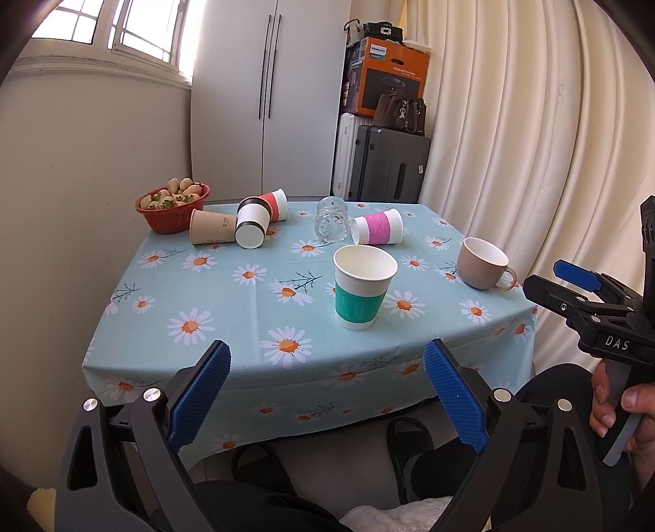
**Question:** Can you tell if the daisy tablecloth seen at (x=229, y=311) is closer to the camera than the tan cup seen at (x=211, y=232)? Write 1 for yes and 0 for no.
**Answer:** 1

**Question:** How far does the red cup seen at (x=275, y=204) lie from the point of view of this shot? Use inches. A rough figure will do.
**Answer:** 20in

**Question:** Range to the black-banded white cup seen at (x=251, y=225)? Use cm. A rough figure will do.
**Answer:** 43cm

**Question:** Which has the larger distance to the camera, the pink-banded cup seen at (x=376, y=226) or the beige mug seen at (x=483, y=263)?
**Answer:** the pink-banded cup

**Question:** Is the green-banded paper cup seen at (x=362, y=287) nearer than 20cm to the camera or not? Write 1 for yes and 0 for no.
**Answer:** 0

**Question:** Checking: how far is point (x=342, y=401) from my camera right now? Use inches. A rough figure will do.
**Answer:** 14in

